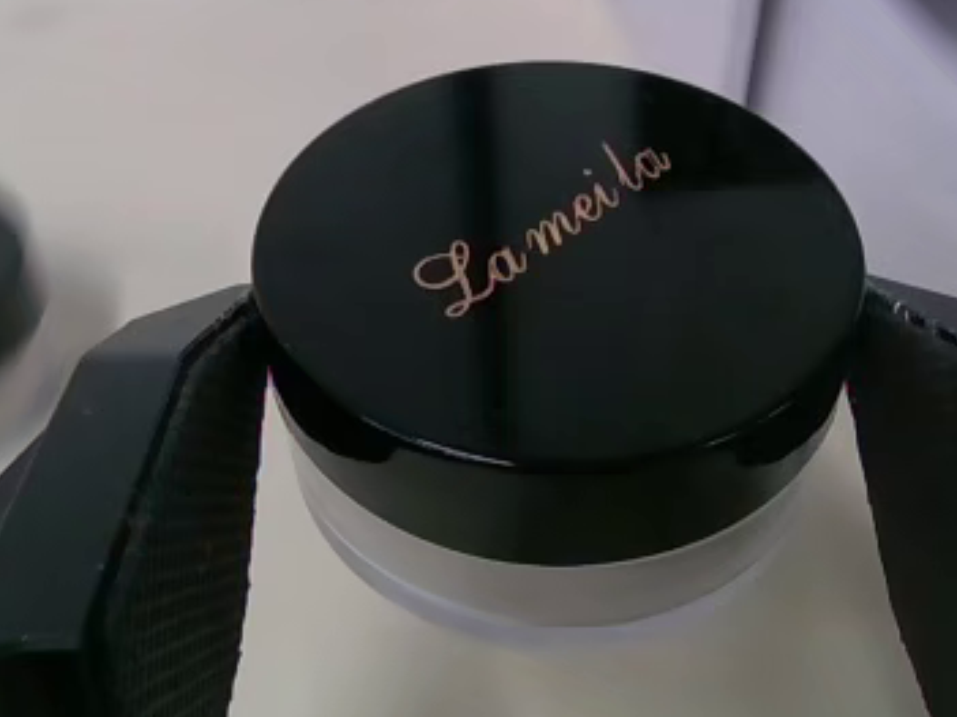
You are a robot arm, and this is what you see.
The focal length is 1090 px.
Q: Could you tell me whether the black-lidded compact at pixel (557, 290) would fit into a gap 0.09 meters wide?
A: yes
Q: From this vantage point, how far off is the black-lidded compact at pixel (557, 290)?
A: about 83 millimeters
